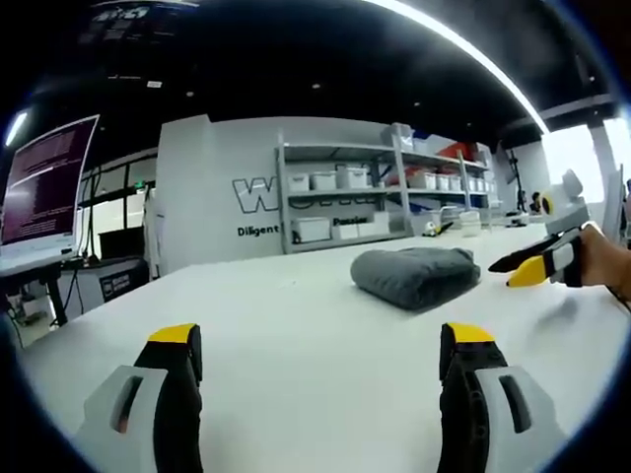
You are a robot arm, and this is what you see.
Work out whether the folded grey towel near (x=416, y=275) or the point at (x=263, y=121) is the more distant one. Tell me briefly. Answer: The point at (x=263, y=121) is more distant.
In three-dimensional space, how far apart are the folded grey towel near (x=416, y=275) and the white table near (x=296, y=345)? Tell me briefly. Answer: 0.5 ft or so.
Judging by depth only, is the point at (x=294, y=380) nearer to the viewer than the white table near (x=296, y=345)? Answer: Yes
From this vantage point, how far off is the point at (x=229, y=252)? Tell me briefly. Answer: Close to 8.3 ft.
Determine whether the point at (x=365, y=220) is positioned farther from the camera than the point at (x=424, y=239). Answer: Yes
